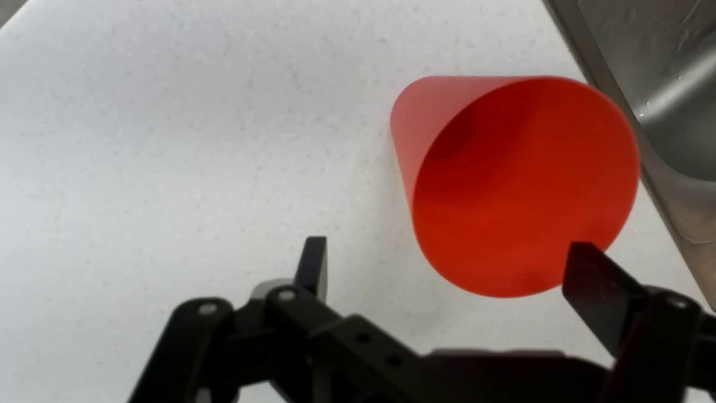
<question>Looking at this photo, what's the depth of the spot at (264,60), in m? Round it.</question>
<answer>0.29</answer>
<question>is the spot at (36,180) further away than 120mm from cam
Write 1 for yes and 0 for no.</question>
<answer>1</answer>
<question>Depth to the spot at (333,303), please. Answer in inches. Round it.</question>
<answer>14</answer>
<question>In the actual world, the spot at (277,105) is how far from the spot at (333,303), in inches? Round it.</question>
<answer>6</answer>
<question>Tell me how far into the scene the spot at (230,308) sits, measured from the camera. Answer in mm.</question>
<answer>109</answer>
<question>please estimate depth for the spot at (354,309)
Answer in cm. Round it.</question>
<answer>36</answer>
